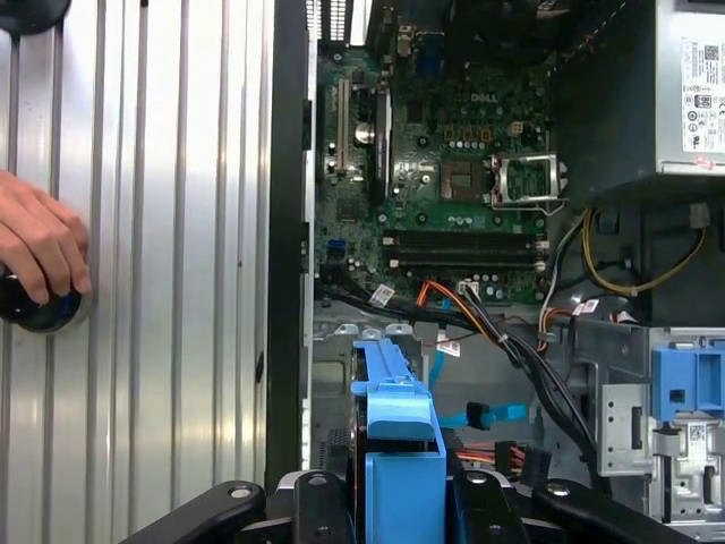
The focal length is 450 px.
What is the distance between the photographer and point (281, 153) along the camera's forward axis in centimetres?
27.0

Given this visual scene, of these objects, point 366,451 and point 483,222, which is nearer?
point 366,451

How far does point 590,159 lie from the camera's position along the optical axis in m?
0.38

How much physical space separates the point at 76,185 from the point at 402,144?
0.32 meters

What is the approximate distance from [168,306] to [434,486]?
1.257 ft

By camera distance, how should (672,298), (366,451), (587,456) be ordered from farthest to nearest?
(672,298) > (587,456) > (366,451)

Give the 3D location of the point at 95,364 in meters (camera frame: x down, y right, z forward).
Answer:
(0.084, -0.254, 0.429)

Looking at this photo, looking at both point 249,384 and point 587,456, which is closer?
point 587,456

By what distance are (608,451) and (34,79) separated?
1.926 ft

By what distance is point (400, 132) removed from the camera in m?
0.43

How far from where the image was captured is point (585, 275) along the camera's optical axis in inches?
17.59

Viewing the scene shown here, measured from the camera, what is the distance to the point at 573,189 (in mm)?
406

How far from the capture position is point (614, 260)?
45.5 centimetres

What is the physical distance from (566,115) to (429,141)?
130mm

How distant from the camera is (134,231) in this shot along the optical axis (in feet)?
1.43

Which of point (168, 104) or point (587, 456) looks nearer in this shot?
point (587, 456)

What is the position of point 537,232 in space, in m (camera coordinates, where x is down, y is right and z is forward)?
(-0.043, 0.175, 0.441)

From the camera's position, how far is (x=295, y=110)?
27.1cm

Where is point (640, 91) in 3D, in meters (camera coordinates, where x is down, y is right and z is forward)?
(-0.134, 0.202, 0.320)

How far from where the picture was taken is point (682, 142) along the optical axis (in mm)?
304

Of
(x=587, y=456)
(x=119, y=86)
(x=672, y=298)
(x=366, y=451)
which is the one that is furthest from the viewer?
(x=119, y=86)

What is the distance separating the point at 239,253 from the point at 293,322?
0.640 ft

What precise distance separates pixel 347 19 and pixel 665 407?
0.38 m
